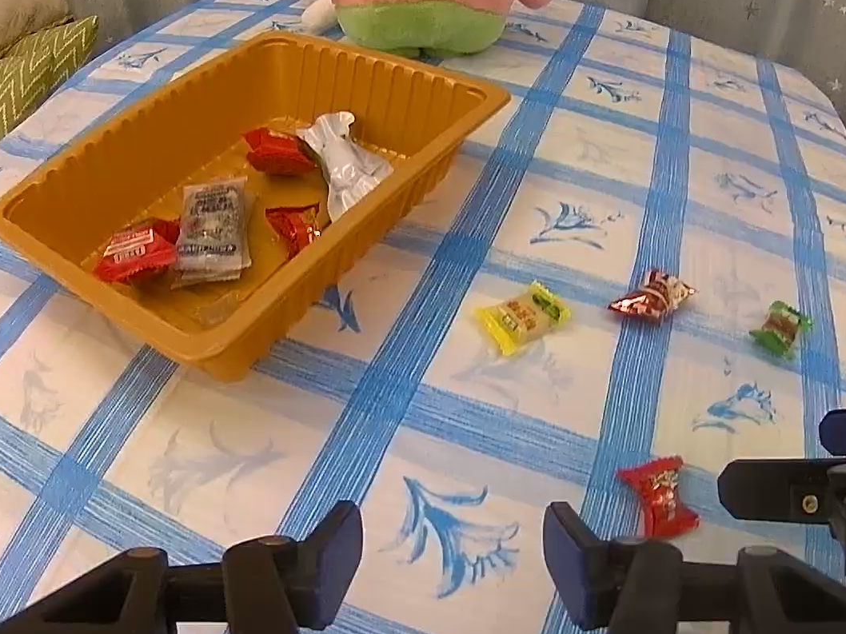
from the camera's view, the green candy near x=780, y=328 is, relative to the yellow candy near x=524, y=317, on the right.
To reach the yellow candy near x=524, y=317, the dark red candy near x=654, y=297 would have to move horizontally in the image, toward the left.
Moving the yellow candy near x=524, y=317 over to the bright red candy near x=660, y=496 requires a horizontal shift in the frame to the right.
